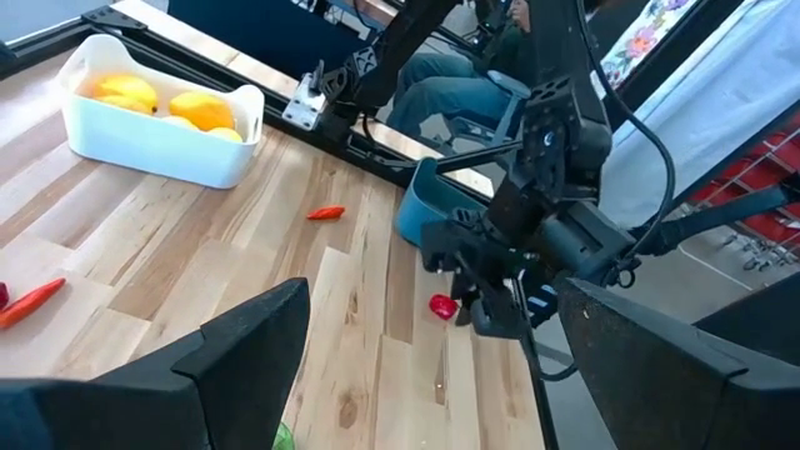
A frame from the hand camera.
**Question:** In the wrist cam view, is the pepper located at (26, 305) up or down from where the gripper points, and by how much (inches)? Answer in a sentence.
**Answer:** Looking through the wrist camera, the vertical separation between the gripper's forward line and the pepper located at (26, 305) is 4.3 inches down.

**Question:** 3 inches forward along the gripper axis — would that still leave it short of the pepper located at (26, 305)? Reply YES or NO.
**Answer:** YES

**Question:** The pepper located at (26, 305), left of the hand or right of it? Answer in a sentence.
**Answer:** To center on the pepper located at (26, 305), the arm must translate left.

